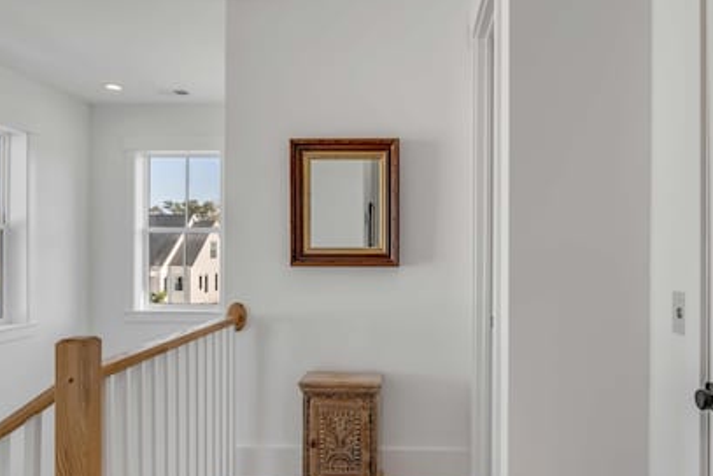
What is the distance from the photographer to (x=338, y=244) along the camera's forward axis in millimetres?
3116

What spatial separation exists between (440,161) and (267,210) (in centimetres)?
92

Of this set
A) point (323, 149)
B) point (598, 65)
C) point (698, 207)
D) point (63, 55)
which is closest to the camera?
point (698, 207)

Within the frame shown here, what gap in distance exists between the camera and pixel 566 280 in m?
1.77

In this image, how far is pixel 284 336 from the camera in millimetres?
3176

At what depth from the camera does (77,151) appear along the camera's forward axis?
545cm

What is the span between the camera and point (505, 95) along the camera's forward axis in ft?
6.06

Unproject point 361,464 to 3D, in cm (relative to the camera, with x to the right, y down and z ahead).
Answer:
(3, 106, 289)

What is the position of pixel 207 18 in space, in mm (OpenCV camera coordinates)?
(-812, -1211, 3492)

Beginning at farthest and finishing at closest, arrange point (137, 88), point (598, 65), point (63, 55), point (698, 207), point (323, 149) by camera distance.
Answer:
point (137, 88), point (63, 55), point (323, 149), point (598, 65), point (698, 207)

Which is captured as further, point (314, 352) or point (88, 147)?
point (88, 147)

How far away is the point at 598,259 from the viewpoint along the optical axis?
1771 mm

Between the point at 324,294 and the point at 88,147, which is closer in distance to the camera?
the point at 324,294

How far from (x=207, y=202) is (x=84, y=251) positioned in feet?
3.64

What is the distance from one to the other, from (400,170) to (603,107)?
145cm

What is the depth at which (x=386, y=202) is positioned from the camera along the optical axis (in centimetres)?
309

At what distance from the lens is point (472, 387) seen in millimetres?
3027

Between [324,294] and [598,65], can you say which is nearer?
[598,65]

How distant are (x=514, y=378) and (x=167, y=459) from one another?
130 cm

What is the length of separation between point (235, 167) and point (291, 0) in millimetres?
892

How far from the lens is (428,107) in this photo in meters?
3.13

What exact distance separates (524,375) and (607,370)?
9.6 inches

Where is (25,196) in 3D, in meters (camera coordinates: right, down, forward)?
(-2.46, -0.31, 4.83)
